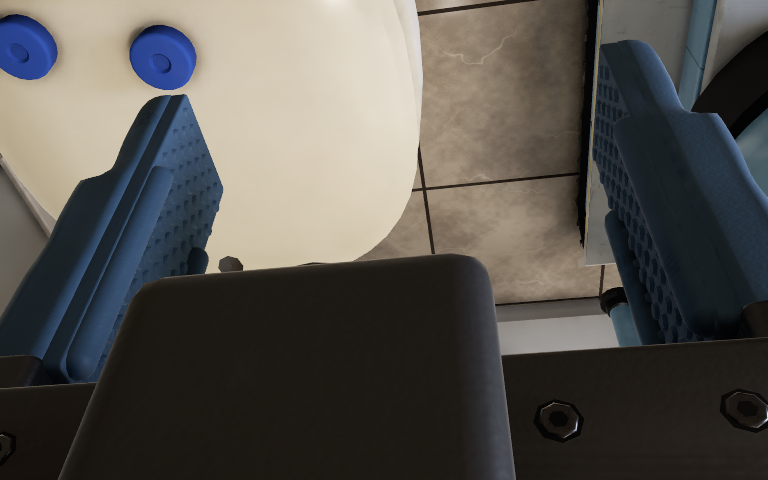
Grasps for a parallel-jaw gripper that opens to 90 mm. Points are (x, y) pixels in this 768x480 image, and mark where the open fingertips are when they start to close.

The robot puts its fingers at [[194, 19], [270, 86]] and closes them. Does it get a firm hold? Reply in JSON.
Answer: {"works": false, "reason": "misses"}

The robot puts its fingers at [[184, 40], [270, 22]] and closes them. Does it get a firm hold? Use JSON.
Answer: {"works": false, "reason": "finger_hits_object"}

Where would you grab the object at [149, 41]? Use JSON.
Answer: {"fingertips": [[121, 28], [207, 77]]}

